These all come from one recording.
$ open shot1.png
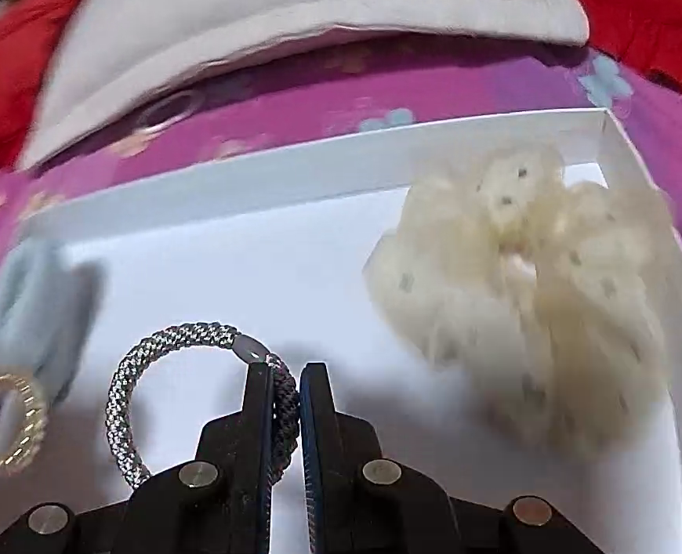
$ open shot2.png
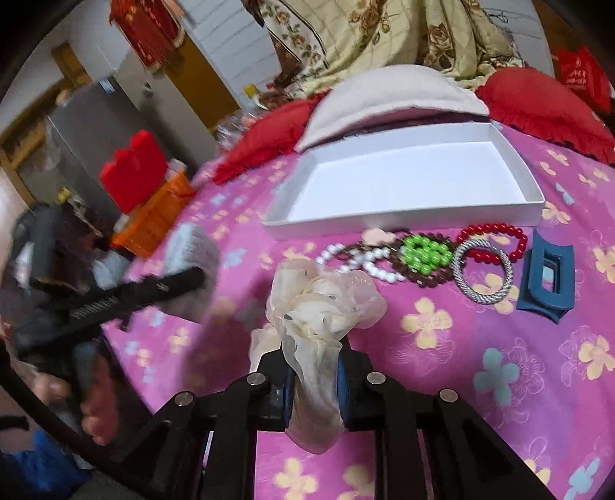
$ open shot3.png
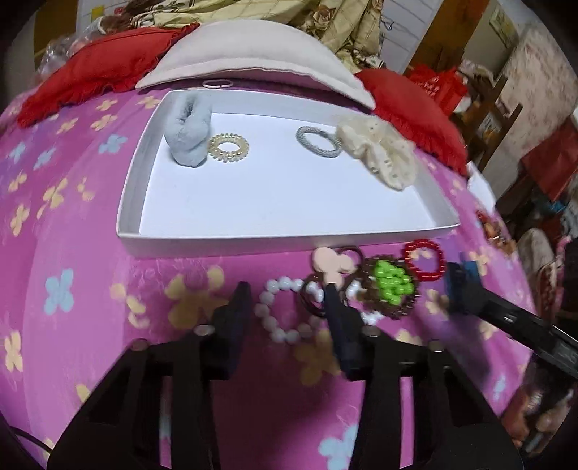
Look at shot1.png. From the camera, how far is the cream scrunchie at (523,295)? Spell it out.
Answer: one hundred fifty-seven millimetres
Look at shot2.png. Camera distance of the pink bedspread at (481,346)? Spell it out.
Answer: one hundred thirty-four millimetres
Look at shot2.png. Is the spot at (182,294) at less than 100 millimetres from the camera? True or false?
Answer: false
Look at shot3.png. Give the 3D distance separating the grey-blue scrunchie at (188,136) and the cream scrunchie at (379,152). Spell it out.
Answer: two hundred fourteen millimetres
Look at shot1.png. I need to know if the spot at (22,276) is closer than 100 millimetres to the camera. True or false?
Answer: false
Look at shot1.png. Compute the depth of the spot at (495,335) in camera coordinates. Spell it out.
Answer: one hundred fifty-five millimetres
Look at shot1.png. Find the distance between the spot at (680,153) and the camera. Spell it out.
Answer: two hundred four millimetres
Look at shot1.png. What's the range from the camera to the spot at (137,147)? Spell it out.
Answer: three hundred twenty millimetres
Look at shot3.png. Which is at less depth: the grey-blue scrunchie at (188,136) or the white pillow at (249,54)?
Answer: the grey-blue scrunchie
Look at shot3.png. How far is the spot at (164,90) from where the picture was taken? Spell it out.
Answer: two hundred fifty-seven millimetres
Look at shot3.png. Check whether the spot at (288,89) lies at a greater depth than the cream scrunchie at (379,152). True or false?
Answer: true
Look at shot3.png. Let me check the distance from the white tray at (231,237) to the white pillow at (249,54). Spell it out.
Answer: three hundred twenty-four millimetres
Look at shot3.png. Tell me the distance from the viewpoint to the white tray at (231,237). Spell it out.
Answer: one hundred thirty millimetres
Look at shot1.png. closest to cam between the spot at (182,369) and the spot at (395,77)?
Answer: the spot at (182,369)
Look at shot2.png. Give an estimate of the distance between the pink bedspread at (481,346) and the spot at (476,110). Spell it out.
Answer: four hundred sixteen millimetres
